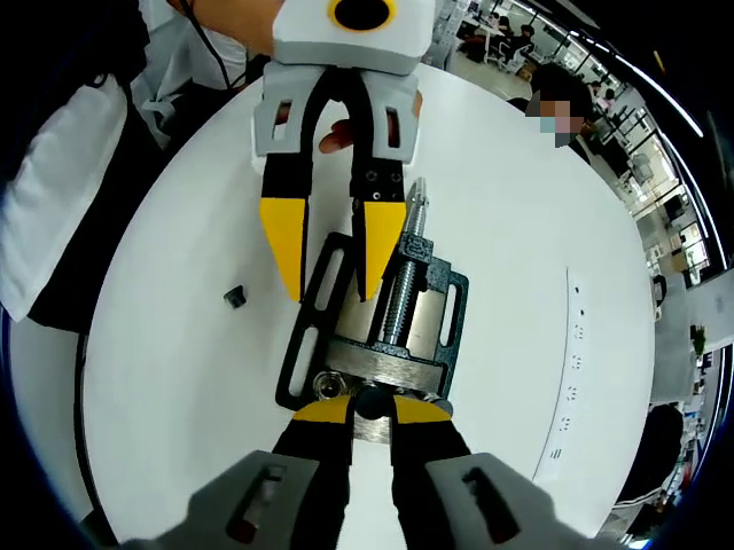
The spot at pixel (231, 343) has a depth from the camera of 0.172 meters.
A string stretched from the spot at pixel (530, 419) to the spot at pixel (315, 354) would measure 0.242 meters.
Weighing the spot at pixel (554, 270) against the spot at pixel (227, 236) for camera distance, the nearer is the spot at pixel (227, 236).
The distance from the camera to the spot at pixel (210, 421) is 0.148 meters.
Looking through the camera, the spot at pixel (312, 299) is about 0.192 meters away.
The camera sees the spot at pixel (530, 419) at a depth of 0.195 meters.
